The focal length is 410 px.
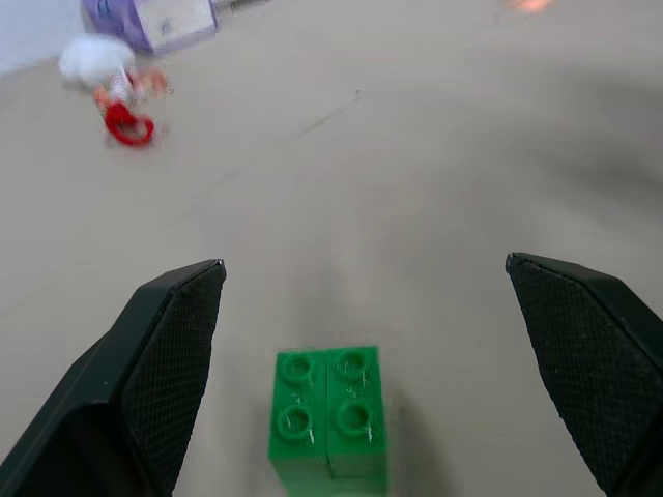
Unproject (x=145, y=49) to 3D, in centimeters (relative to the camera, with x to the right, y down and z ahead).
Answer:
(-19.6, -21.3, 42.6)

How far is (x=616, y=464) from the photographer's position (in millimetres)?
64

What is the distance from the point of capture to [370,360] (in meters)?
0.119

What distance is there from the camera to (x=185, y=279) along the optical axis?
81 millimetres

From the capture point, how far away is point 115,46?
366 mm

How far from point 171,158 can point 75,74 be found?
0.168 metres

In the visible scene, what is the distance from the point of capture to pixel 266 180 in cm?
25.0

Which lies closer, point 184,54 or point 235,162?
point 235,162

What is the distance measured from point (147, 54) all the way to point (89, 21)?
0.096 metres

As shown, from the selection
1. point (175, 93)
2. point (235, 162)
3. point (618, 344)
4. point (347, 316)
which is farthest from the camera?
point (175, 93)

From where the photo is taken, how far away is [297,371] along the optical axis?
0.122 m

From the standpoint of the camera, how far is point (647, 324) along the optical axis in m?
0.064

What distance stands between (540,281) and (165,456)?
8.0cm

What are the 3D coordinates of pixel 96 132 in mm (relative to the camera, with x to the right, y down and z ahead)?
(-191, -97, 330)

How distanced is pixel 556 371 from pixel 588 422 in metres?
0.012

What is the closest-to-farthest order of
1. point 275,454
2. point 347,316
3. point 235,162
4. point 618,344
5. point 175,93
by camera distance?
point 618,344 → point 275,454 → point 347,316 → point 235,162 → point 175,93

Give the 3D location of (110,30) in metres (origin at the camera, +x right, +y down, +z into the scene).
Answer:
(-0.242, -0.241, 0.441)

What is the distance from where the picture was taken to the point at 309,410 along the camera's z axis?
11.1cm

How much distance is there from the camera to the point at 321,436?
10.8 centimetres

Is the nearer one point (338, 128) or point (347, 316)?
point (347, 316)

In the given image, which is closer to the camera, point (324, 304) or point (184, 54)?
point (324, 304)

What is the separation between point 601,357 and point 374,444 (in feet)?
0.198

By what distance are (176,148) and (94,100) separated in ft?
0.520
